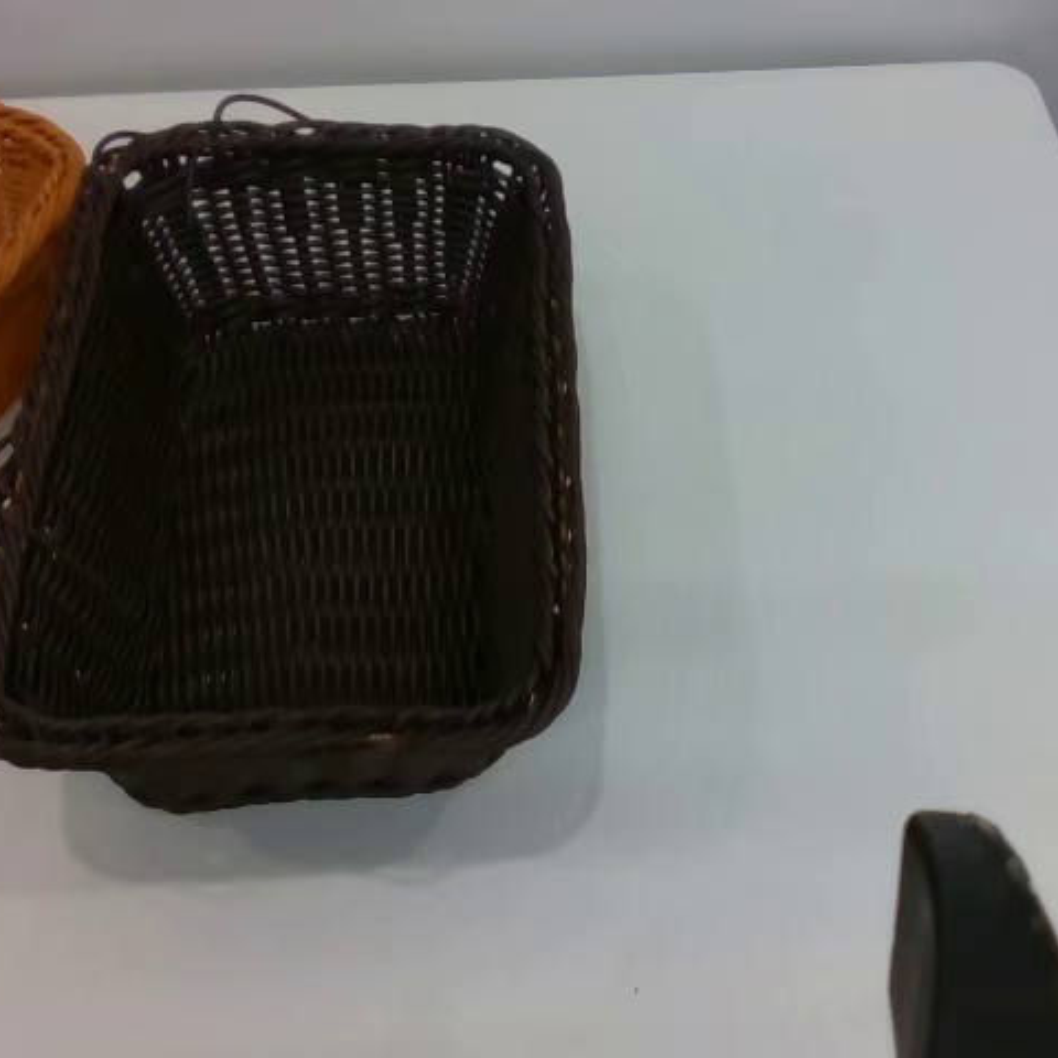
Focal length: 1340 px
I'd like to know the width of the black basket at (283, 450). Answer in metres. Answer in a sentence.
The span of the black basket at (283, 450) from edge to edge is 0.205 metres.

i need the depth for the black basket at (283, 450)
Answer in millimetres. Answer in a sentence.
Relative to the camera, the black basket at (283, 450) sits at a depth of 579 millimetres.

